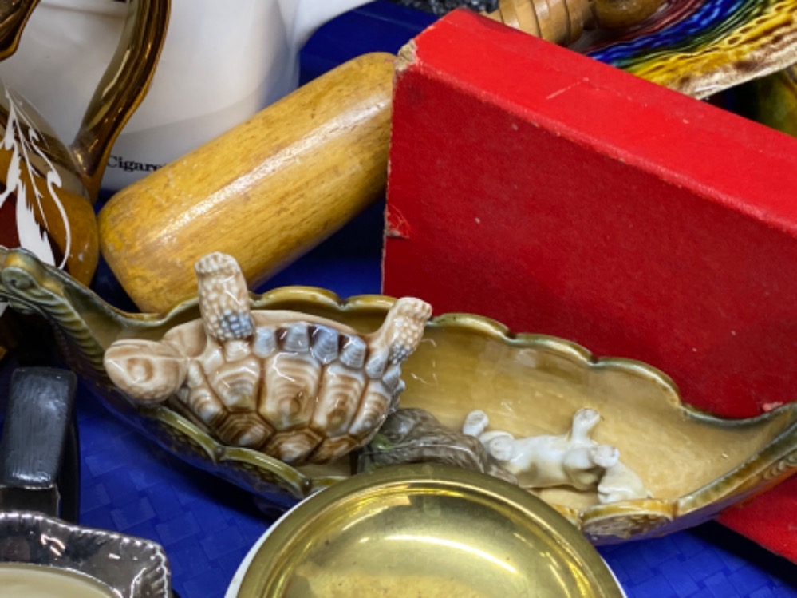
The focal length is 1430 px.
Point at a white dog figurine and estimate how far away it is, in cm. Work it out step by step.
Pixel: (561, 458)
Endpoints: (462, 429), (647, 490)
Apparent span = √((647 - 462)² + (490 - 429)²) = 195 px
Actual span ≈ 6.5 cm
Depth = focal length × actual span / apparent span = 1430 × 6.5 / 195 = 47.7 cm
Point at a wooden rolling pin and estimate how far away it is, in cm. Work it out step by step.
Pixel: (256, 188)
Endpoints: (115, 274), (390, 104)
Apparent span = √((390 - 115)² + (274 - 104)²) = 323 px
Actual span ≈ 11.6 cm
Depth = focal length × actual span / apparent span = 1430 × 11.6 / 323 = 51.4 cm
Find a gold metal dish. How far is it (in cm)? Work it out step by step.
Pixel: (425, 540)
Endpoints: (262, 544), (594, 550)
Apparent span = √((594 - 262)² + (550 - 544)²) = 332 px
Actual span ≈ 9.1 cm
Depth = focal length × actual span / apparent span = 1430 × 9.1 / 332 = 39.2 cm
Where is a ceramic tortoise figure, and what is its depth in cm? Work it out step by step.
Pixel: (271, 370)
Endpoints: (106, 356), (403, 382)
Apparent span = √((403 - 106)² + (382 - 356)²) = 298 px
Actual span ≈ 9.1 cm
Depth = focal length × actual span / apparent span = 1430 × 9.1 / 298 = 43.7 cm
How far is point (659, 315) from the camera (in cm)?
47.2
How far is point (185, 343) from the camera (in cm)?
43.8
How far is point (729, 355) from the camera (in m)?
0.466
